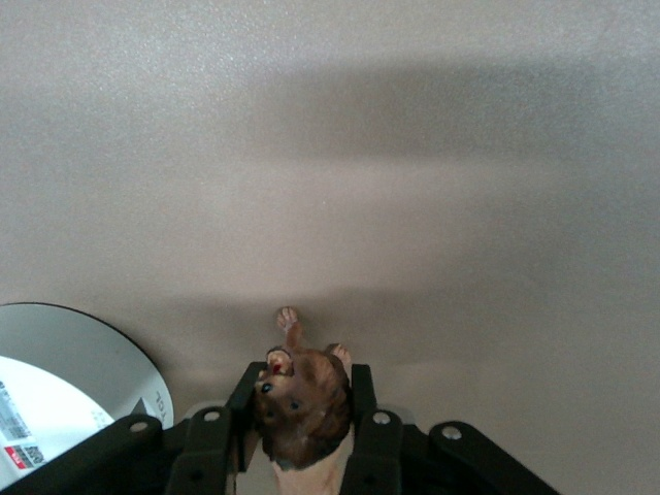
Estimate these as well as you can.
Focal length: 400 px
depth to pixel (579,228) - 16.3 cm.
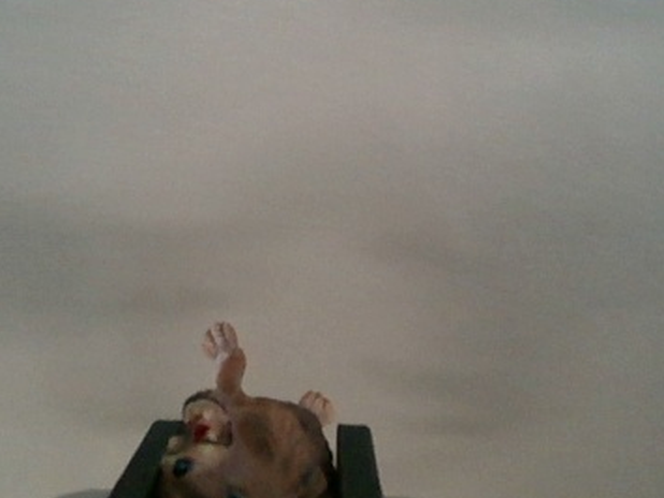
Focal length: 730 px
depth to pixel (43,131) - 23.8 cm.
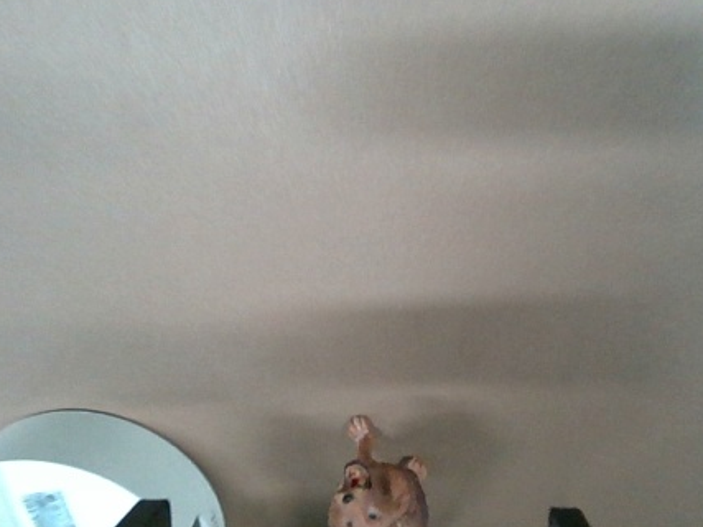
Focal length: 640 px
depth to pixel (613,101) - 21.5 cm.
